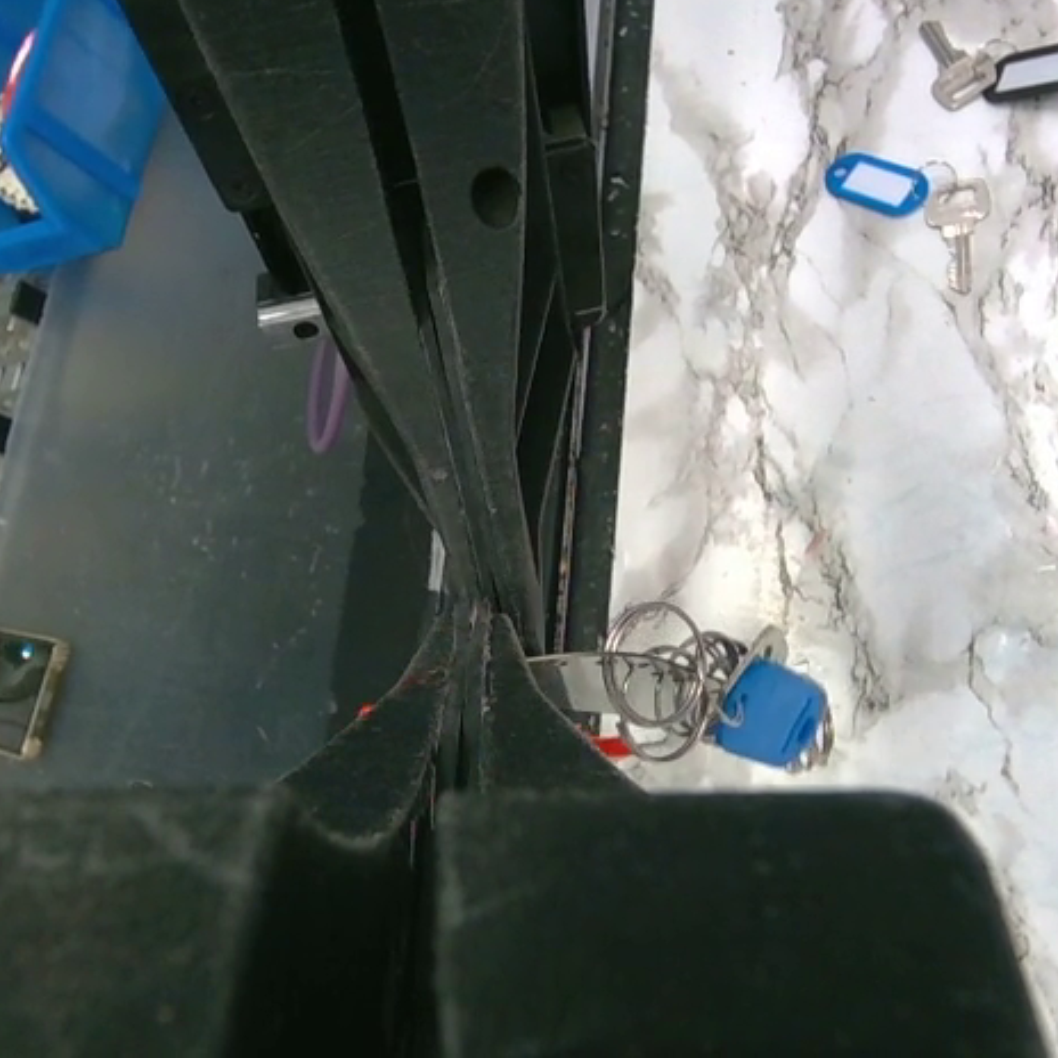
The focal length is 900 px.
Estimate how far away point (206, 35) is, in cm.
12.7
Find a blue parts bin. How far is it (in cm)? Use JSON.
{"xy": [80, 128], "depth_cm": 67.2}
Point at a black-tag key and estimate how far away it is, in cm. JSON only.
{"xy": [1052, 67], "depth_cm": 36.5}
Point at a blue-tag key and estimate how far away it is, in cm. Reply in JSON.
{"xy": [869, 181], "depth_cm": 39.8}
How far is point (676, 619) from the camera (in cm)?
38.7
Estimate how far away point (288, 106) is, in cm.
13.3
